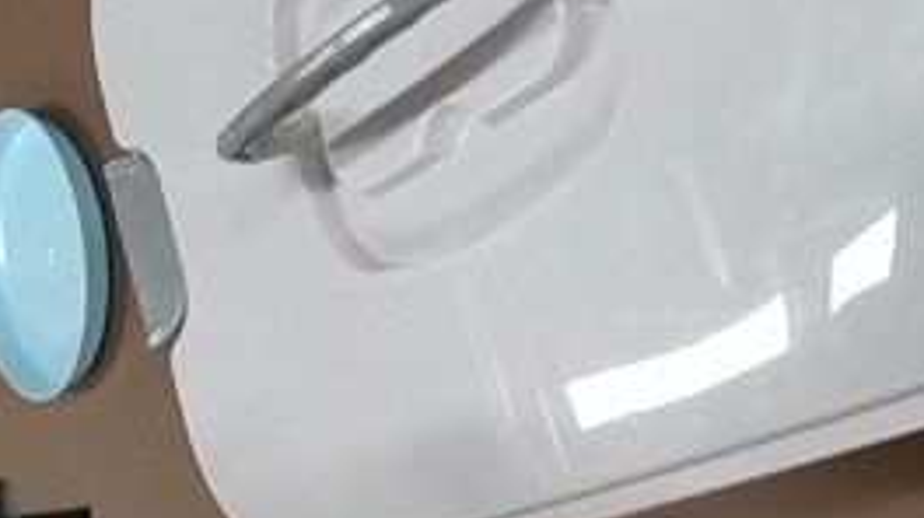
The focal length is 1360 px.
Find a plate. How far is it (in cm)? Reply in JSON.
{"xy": [33, 232], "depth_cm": 86.7}
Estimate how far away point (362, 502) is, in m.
0.366
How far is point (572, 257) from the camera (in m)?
0.304
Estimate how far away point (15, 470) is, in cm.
94.1
